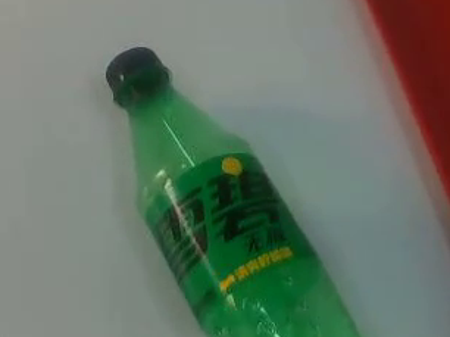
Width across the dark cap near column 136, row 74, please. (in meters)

Around 0.029 m.

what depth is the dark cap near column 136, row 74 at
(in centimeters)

Around 44.7 cm.

